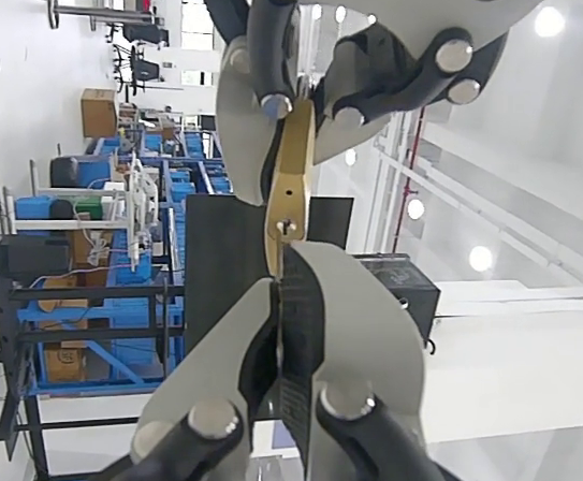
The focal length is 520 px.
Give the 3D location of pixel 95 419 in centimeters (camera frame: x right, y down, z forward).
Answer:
(-124.0, 115.5, 319.9)

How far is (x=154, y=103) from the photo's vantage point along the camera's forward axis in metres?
6.160

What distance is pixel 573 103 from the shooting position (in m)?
3.999

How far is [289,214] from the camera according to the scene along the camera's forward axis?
0.159 metres

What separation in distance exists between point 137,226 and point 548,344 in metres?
2.439

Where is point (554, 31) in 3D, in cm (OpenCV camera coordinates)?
(206.9, -161.9, 414.8)

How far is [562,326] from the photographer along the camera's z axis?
287.6 cm

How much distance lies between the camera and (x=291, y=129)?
157 mm

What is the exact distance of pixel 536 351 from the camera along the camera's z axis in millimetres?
2907

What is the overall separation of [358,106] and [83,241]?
10.861ft

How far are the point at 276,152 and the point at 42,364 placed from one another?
10.881 feet

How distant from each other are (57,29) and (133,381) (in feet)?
10.405

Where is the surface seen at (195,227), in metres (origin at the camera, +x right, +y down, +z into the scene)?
(-0.395, -0.064, 2.288)

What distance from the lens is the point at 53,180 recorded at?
14.020 feet

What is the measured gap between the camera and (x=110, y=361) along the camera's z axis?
296.8cm

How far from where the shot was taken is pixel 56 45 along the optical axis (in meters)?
4.398
